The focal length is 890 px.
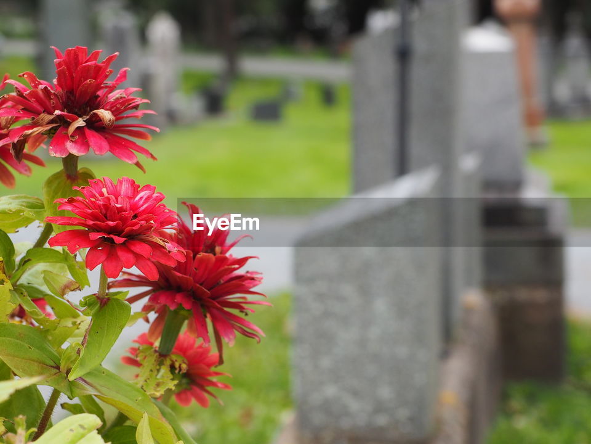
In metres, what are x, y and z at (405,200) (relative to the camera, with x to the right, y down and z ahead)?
(0.33, -0.06, 2.65)

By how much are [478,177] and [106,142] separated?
439 centimetres

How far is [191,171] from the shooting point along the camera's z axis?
12.5 m

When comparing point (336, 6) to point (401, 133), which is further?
point (336, 6)

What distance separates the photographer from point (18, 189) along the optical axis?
788cm

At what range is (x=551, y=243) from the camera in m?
5.21

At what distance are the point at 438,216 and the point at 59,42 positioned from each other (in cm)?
802

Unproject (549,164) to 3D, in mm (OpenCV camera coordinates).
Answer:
(3831, -859, 13445)

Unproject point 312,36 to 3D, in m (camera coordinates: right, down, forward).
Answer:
(0.82, -8.99, 43.31)

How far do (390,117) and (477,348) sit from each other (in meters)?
1.13

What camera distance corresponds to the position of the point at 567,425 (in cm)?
442

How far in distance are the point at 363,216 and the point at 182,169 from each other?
10072 mm

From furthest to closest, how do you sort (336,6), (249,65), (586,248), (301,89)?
(336,6) > (249,65) > (301,89) > (586,248)

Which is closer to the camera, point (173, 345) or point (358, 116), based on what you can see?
point (173, 345)

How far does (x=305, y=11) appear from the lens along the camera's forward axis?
42000 mm

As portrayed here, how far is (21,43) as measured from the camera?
33406 mm

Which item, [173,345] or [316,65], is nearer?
[173,345]

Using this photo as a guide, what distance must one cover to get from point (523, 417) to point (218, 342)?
406 cm

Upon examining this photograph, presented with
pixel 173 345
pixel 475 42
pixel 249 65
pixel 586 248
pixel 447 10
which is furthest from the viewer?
pixel 249 65

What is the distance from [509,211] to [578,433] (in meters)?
1.45

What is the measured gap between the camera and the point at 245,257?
32.8 inches

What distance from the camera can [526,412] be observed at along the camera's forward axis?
4.74 meters

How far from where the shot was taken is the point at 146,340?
35.9 inches
